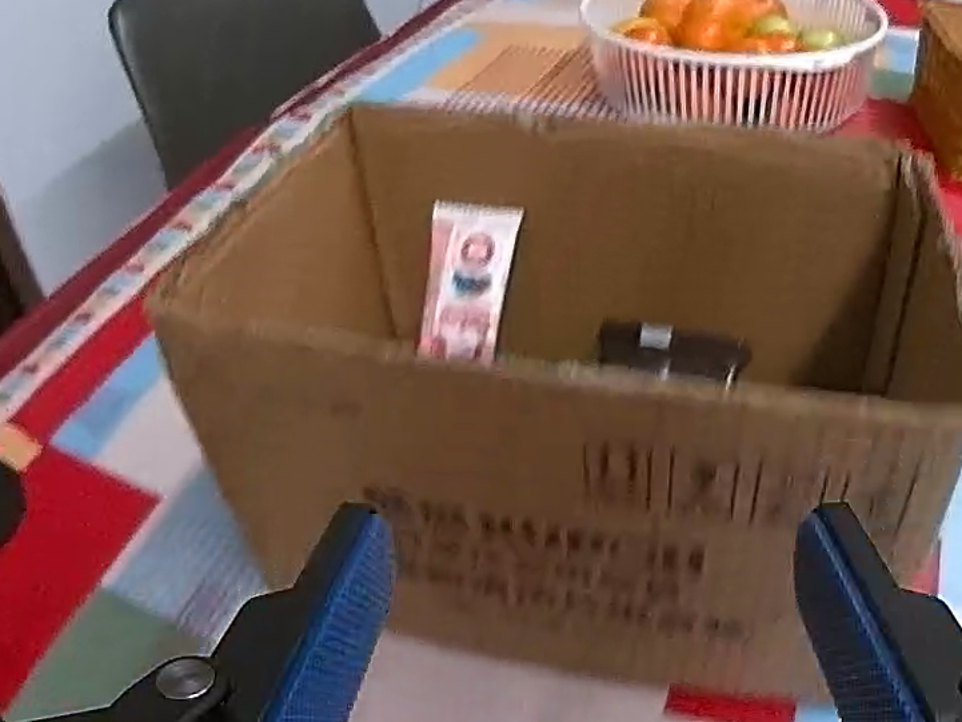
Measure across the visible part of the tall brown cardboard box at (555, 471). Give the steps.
Real size ≈ 20.0 cm
Edge pixels: (541, 662), (583, 121)
Size in pixels = √((583 − 541)² + (662 − 121)²) = 543 px
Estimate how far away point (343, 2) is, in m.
1.030
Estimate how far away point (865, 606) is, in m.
0.091
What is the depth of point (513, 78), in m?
0.724
